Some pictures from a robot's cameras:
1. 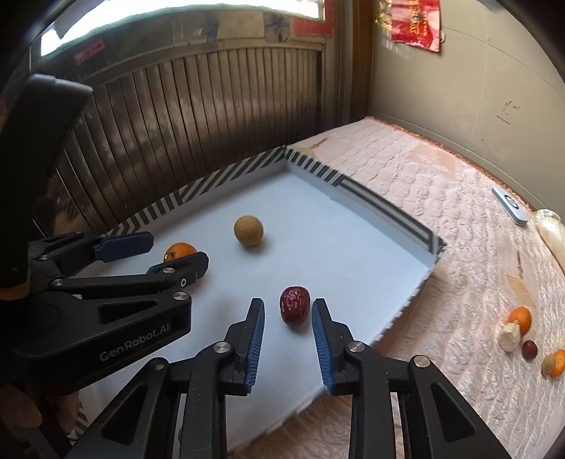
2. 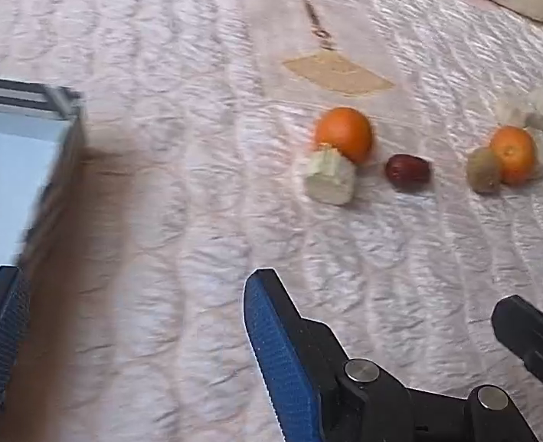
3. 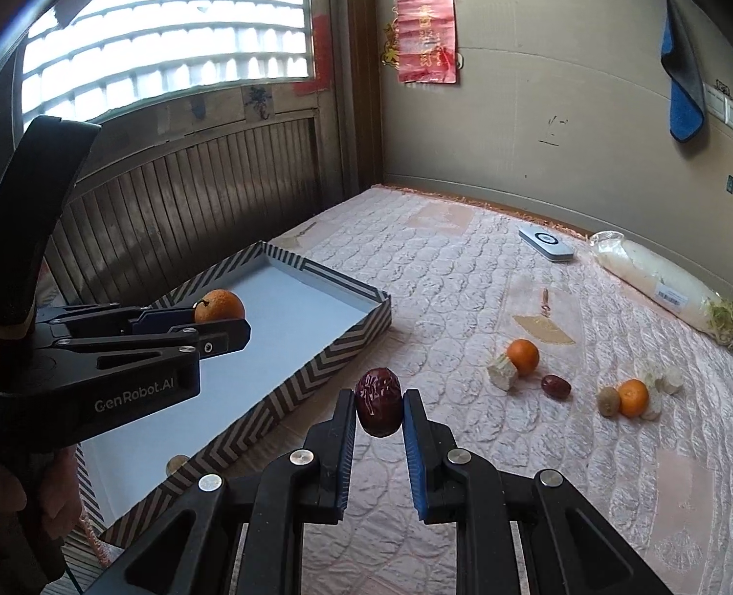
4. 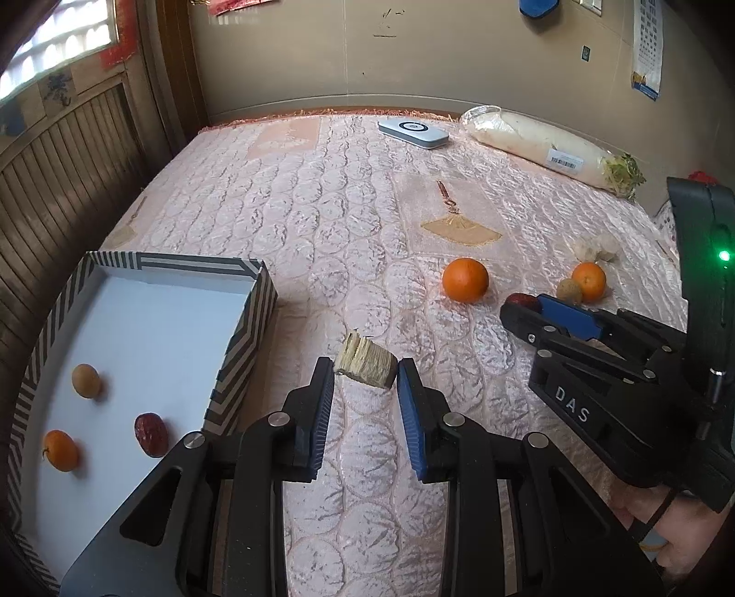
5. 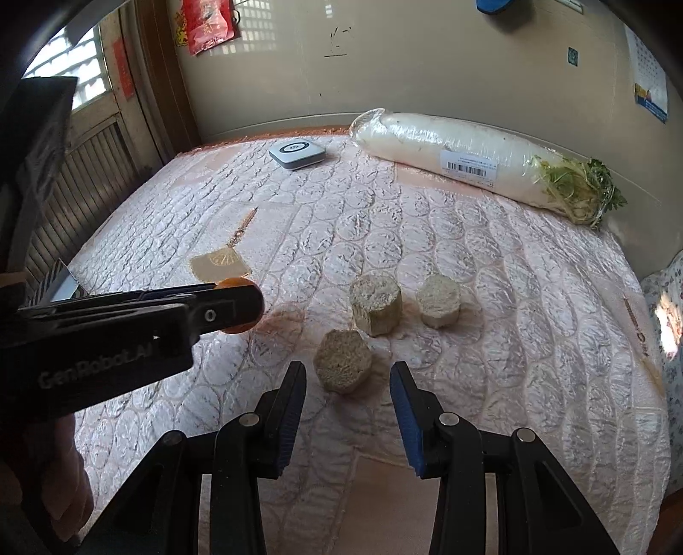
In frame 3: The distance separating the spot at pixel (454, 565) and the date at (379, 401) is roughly 0.130 m.
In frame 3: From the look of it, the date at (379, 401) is 0.108 m from the camera.
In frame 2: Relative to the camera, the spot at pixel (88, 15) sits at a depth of 0.271 m.
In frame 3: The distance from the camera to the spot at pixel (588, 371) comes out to 0.233 m.
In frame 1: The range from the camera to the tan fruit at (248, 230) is 0.185 m.
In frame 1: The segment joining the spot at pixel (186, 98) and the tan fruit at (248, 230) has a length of 0.283 m.
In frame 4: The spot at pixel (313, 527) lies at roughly 0.109 m from the camera.
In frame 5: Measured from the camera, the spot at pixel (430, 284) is 0.149 m away.
